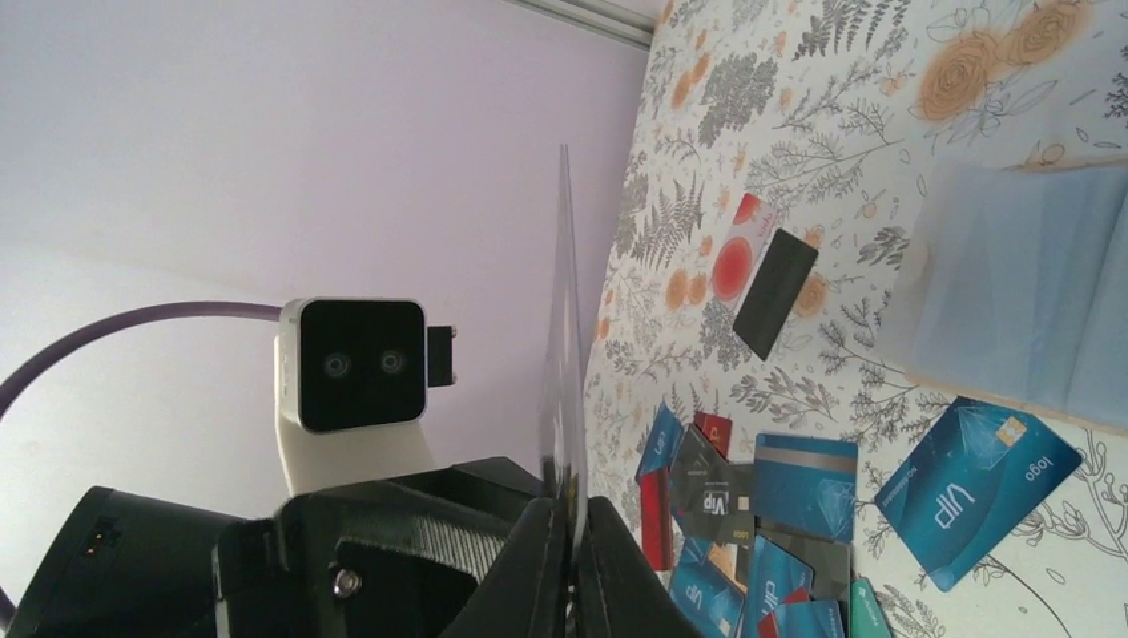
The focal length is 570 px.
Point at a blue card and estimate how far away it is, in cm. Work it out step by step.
Pixel: (988, 461)
Endpoints: (904, 541), (1033, 418)
Apparent size = √((1033 − 904)² + (541 − 418)²) = 178 px
Physical size ≈ 8.3 cm
Depth = focal length × physical size / apparent size = 570 × 8.3 / 178 = 26.6 cm
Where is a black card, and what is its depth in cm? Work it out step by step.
Pixel: (789, 258)
Endpoints: (747, 343), (799, 240)
Apparent size = √((799 − 747)² + (343 − 240)²) = 115 px
Physical size ≈ 8.3 cm
Depth = focal length × physical size / apparent size = 570 × 8.3 / 115 = 41.1 cm
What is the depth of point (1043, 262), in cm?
22.9
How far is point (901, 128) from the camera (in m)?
0.326
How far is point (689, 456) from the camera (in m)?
0.468
